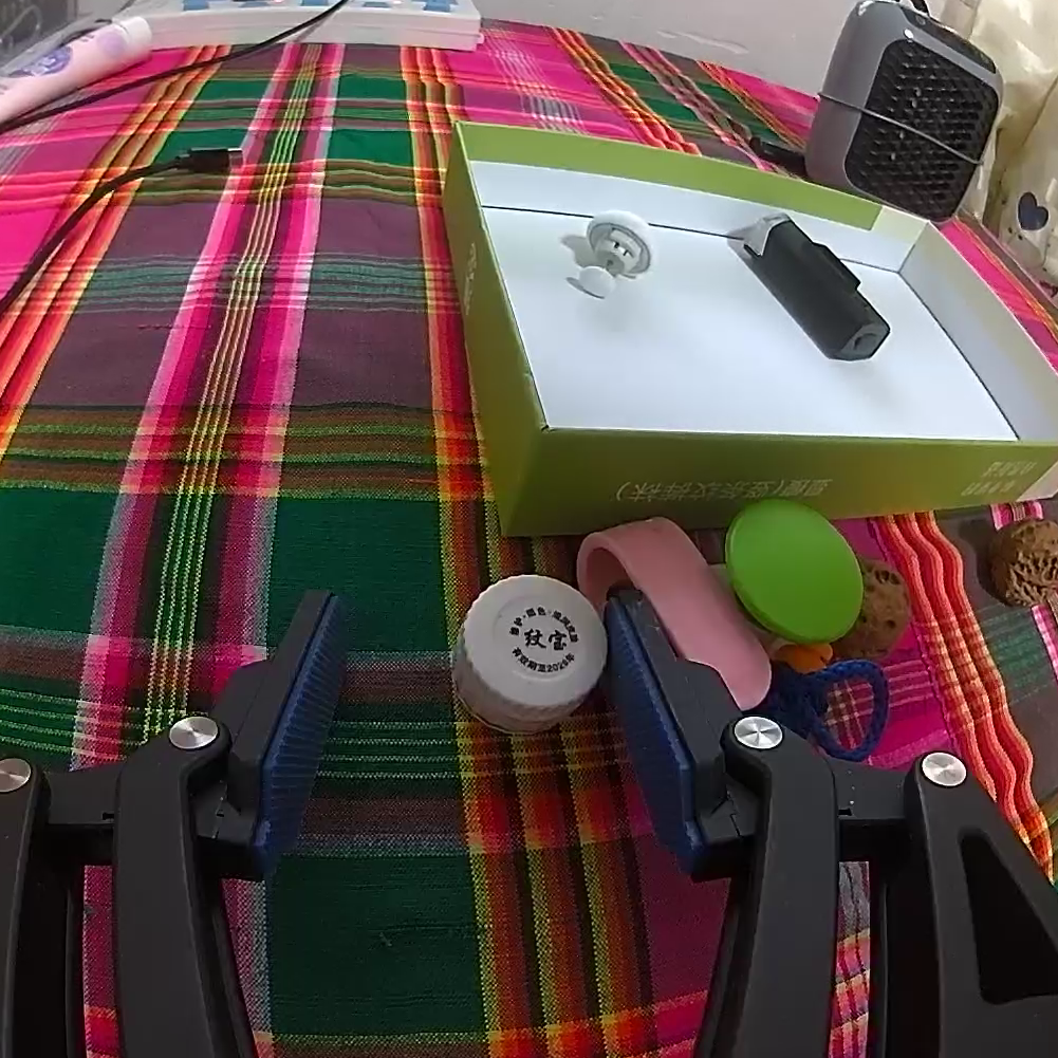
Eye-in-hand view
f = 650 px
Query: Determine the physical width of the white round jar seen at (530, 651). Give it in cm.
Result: 2.6 cm.
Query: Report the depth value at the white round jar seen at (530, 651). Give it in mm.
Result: 109 mm.
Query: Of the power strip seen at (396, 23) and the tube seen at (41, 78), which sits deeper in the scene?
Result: The power strip.
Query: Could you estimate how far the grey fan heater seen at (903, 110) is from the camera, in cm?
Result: 26.7 cm.
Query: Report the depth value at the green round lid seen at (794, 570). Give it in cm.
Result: 11.5 cm.
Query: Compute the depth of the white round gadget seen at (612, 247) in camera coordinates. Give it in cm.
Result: 20.1 cm.
